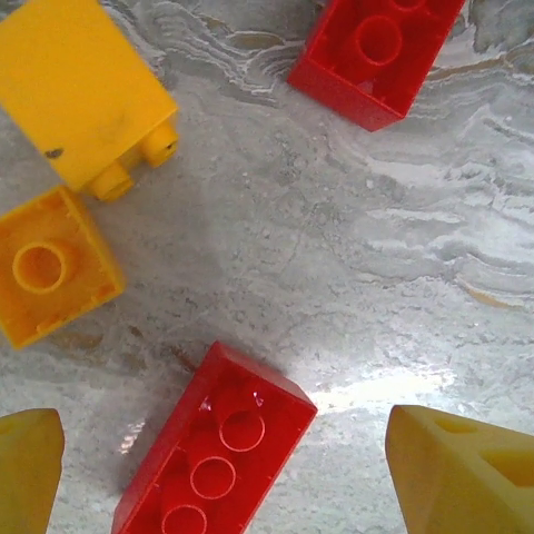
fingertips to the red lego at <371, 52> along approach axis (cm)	6.8
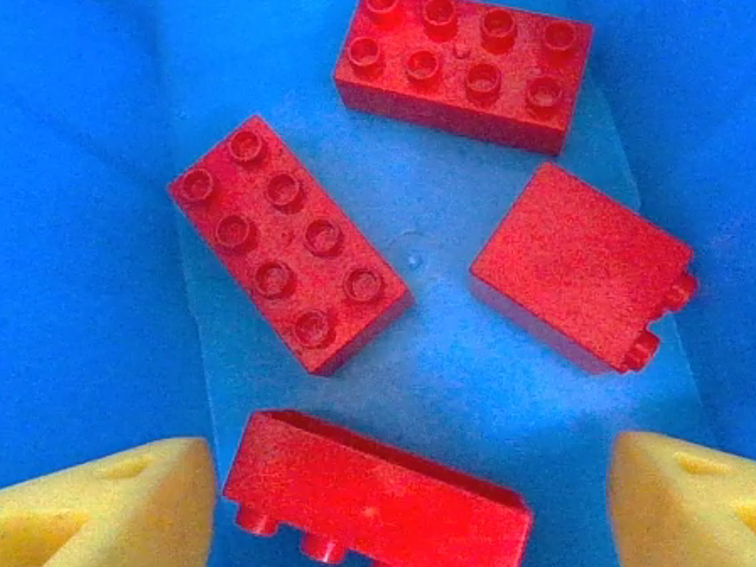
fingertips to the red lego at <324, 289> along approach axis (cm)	7.1
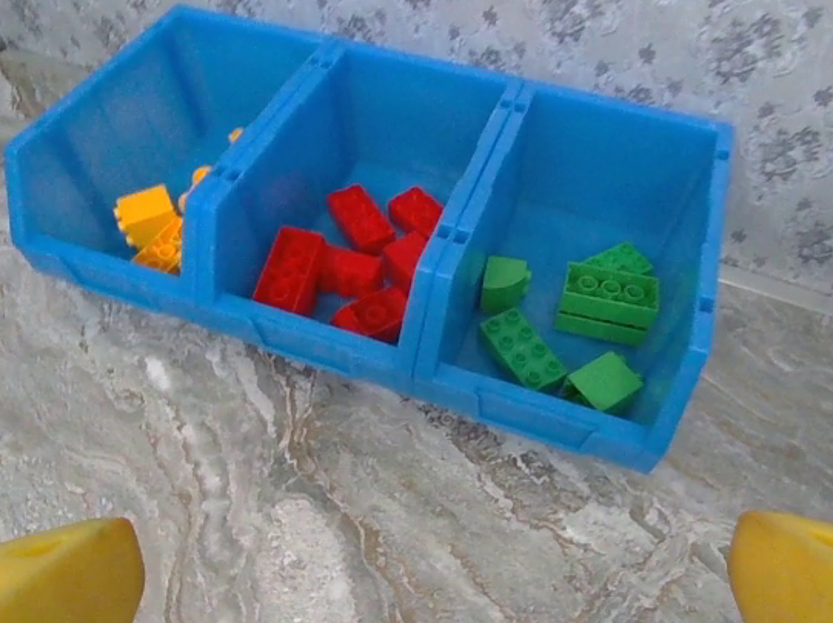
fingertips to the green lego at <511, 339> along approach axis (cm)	30.0
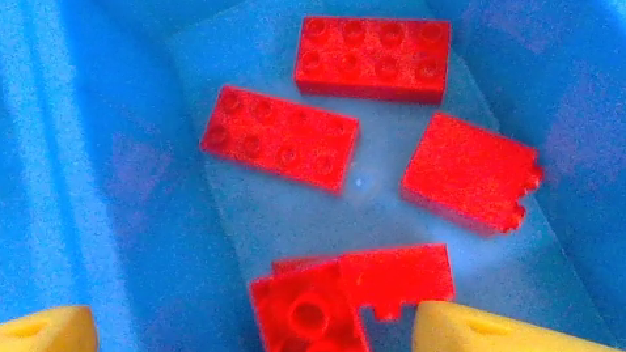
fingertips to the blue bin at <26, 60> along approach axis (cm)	8.1
